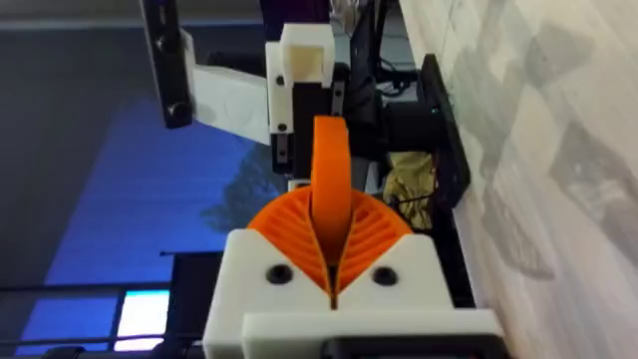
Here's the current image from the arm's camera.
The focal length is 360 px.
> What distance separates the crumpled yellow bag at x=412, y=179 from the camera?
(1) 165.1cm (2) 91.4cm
1
